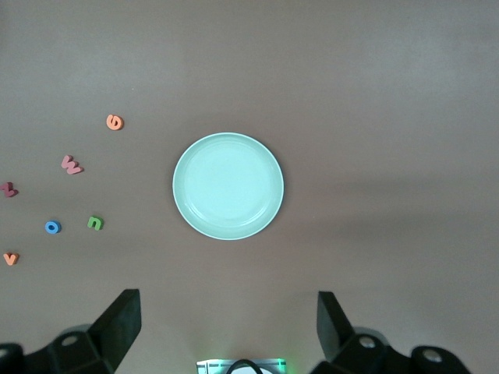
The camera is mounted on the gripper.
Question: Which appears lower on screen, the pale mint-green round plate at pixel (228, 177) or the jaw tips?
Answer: the jaw tips

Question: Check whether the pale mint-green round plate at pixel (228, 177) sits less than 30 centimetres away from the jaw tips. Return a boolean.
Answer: false

